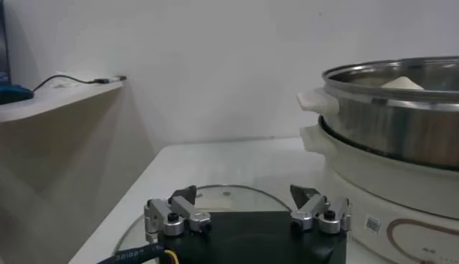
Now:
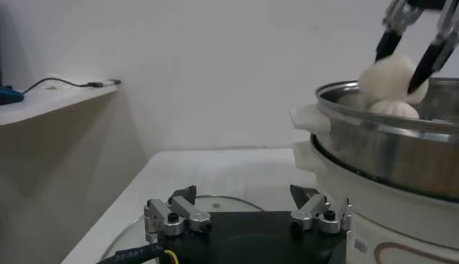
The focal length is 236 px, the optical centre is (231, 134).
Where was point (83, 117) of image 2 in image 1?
[90, 114]
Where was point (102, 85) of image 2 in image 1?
[108, 81]
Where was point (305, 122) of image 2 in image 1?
[313, 103]
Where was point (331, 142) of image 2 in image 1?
[340, 122]
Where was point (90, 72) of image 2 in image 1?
[95, 68]
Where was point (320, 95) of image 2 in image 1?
[328, 77]
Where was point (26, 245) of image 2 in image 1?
[42, 242]
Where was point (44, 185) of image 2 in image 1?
[56, 183]
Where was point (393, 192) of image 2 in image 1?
[405, 167]
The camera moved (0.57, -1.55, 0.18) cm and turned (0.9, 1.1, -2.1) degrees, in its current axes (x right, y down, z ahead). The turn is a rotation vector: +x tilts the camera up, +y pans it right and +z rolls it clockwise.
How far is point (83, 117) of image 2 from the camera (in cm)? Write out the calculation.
Match in image 1: (90, 114)
Lens distortion: small
Corrected for the turn = (90, 114) rotated by (-0.9, -1.1, 2.1) degrees = (85, 112)
Disparity in y = 112 - 117 = -5 px, too small to triangulate
Estimated depth ≈ 72.5 cm
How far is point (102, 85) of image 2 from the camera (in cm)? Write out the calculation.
Match in image 1: (108, 81)
Lens distortion: small
Corrected for the turn = (108, 81) rotated by (-0.9, -1.1, 2.1) degrees = (105, 80)
Disparity in y = 80 - 85 = -5 px, too small to triangulate
Estimated depth ≈ 63.4 cm
